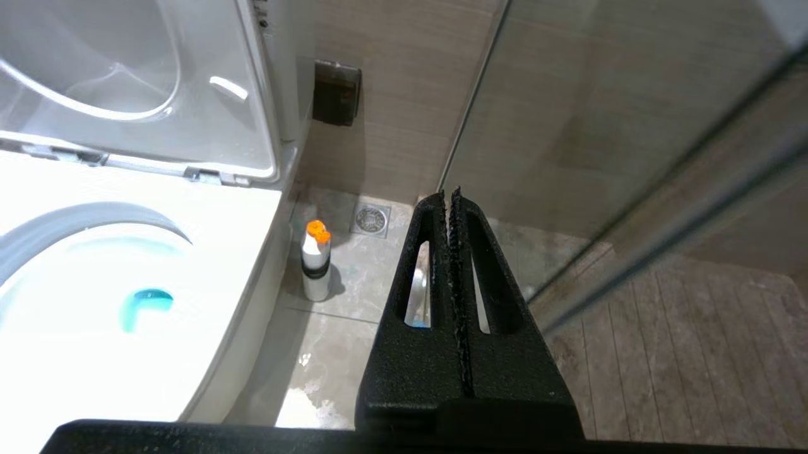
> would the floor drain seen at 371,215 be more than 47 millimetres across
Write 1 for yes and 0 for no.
1
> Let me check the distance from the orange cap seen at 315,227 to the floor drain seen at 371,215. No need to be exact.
Somewhere around 369 millimetres.
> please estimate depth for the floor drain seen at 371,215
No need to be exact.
Estimated at 1138 millimetres.
